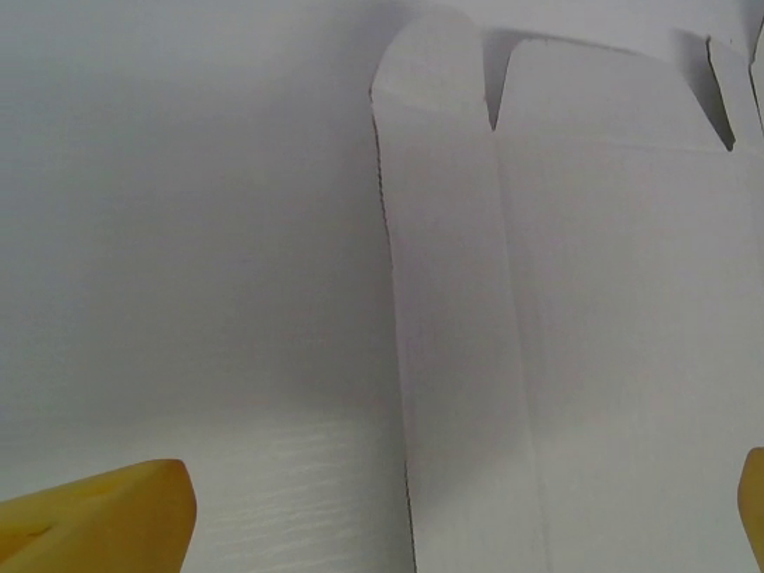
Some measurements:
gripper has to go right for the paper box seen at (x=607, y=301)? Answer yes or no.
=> Yes.
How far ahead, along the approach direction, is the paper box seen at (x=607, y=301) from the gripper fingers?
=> 9.9 centimetres.
